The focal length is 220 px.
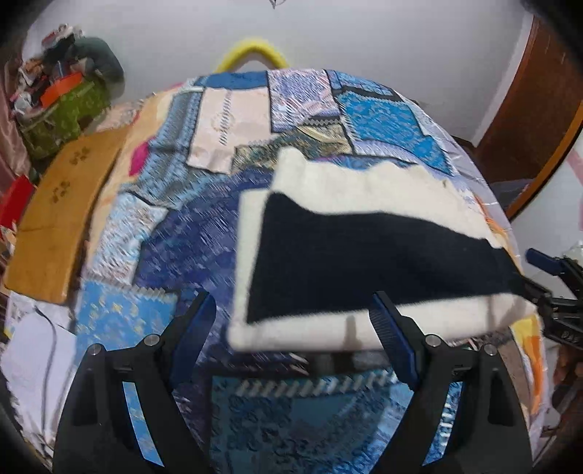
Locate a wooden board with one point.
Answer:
(62,219)

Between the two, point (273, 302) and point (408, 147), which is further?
point (408, 147)

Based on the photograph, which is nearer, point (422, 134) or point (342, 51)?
point (422, 134)

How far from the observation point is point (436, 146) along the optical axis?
433 millimetres

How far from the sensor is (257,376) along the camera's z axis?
0.154 m

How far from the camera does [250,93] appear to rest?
1.583ft

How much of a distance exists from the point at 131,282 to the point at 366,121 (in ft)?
1.750

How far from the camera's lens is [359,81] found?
53.0 centimetres

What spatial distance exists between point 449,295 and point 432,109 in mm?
1921

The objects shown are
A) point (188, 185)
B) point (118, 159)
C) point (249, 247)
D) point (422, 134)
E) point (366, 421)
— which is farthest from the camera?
point (422, 134)

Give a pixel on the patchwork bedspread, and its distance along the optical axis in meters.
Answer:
(204, 226), 0.246 meters

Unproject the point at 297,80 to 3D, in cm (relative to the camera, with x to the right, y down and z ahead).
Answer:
(1.5, -41.2, 49.5)

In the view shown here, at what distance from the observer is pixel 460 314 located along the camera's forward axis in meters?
0.153

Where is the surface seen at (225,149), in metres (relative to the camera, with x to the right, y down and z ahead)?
(-0.131, -0.170, 0.409)

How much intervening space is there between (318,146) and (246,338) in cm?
33.9

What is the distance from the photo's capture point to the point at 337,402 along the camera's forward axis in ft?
0.425

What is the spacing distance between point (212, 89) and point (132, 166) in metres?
0.283

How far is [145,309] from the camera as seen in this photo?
0.202 meters

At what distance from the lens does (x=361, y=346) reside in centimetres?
14.5
